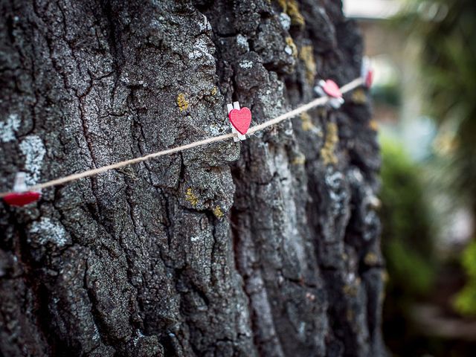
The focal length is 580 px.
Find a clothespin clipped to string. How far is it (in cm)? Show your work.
Location: (239, 120)
Opposite edges: (236, 102), (242, 139)
Size in the image = √((242 - 236)² + (139 - 102)²) = 37 px
Real size ≈ 3.4 cm
Depth = focal length · real size / size in the image = 580 · 3.4 / 37 = 53.3 cm
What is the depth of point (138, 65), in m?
0.499
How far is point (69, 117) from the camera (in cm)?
47.7
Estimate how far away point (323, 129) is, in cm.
64.8
